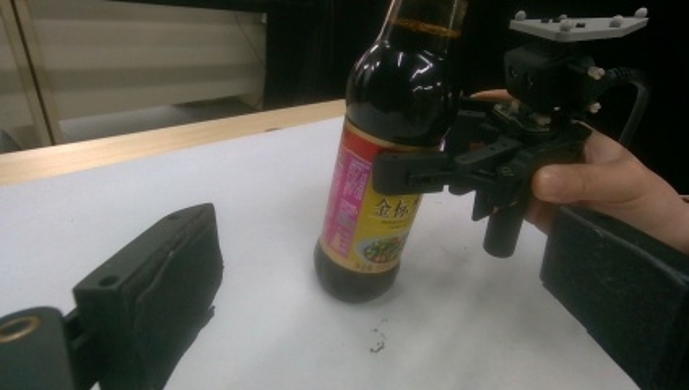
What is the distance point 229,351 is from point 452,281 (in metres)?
0.186

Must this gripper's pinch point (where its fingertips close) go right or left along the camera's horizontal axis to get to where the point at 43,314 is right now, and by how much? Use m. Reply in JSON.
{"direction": "left", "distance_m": 0.058}

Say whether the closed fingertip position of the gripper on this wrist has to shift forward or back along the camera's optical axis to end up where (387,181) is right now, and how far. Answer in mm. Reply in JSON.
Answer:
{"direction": "forward", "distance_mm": 75}

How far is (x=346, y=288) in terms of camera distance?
248 mm

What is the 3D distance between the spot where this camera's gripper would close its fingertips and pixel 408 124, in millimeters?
86

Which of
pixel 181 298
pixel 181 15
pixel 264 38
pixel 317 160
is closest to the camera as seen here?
pixel 181 298

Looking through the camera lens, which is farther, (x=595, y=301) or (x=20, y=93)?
(x=20, y=93)

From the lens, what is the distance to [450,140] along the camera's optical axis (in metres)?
0.249

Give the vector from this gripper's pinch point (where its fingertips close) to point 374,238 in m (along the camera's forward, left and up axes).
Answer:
(0.110, -0.009, -0.019)

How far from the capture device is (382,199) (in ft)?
0.680

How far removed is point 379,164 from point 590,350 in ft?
0.765

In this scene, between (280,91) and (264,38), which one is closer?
(280,91)

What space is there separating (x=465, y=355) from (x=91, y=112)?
1.506m

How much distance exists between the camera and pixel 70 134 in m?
1.586

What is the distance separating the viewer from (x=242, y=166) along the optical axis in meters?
0.390

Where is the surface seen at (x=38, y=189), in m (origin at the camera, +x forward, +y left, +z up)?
(0.293, 0.257, 0.005)

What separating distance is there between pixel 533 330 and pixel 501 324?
2.6cm

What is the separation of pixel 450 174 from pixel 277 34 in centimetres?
146.1

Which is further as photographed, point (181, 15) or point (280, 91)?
point (280, 91)

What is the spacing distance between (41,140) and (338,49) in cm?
107.4

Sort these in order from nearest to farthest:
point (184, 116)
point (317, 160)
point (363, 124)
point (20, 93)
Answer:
point (363, 124)
point (317, 160)
point (20, 93)
point (184, 116)

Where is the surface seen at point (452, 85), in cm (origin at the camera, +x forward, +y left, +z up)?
(18.3, -5.6, 5.7)

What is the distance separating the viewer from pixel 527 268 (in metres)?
0.337

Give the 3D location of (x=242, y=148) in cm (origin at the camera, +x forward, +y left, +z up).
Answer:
(42.3, 12.2, 5.6)

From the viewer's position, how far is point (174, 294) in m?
0.067

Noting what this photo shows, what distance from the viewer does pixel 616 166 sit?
7.68 inches

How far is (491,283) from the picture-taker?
31.0 cm
